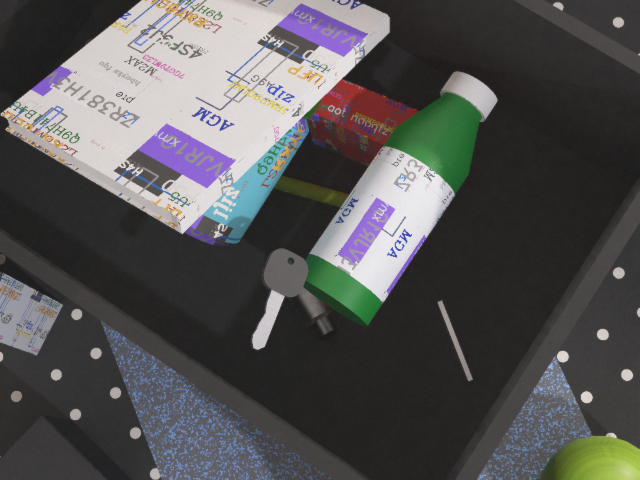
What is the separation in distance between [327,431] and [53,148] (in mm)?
254

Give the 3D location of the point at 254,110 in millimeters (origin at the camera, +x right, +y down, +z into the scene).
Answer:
(-34, -66, 615)

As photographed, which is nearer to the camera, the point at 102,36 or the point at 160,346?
the point at 160,346

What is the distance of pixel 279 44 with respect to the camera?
646 mm

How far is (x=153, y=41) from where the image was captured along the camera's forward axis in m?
0.651

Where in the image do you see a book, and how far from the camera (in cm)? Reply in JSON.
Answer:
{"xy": [191, 94], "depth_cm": 62.4}

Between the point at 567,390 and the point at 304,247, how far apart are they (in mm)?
187

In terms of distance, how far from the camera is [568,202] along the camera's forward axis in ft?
2.498

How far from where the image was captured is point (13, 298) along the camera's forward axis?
0.689 m

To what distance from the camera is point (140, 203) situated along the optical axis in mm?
591

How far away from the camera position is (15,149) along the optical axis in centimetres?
79.4

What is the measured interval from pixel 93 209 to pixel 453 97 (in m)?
0.256

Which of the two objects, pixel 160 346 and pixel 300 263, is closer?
pixel 160 346

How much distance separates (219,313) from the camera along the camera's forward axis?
30.03 inches

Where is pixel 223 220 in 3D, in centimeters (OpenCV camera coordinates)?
(-5.4, -1.1, 67.7)

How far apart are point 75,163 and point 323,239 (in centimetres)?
14.0

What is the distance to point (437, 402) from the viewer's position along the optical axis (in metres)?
0.742

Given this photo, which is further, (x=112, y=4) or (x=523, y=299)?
(x=112, y=4)
